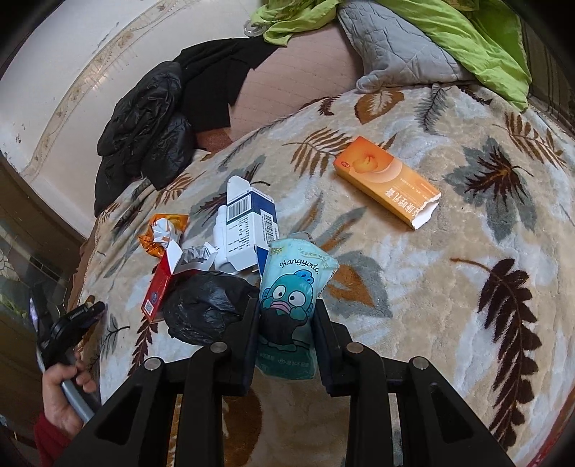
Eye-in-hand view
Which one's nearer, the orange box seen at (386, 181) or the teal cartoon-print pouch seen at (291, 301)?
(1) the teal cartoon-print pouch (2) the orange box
(1) the teal cartoon-print pouch

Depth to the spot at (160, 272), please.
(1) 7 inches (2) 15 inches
(1) 7 inches

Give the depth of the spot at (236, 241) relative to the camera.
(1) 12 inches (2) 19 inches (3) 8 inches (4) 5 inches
(3) 8 inches

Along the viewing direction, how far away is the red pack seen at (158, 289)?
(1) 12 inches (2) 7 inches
(2) 7 inches

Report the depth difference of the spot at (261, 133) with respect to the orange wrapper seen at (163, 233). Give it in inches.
6 inches

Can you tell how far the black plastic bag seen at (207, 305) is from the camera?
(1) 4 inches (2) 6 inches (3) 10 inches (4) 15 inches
(2) 6 inches

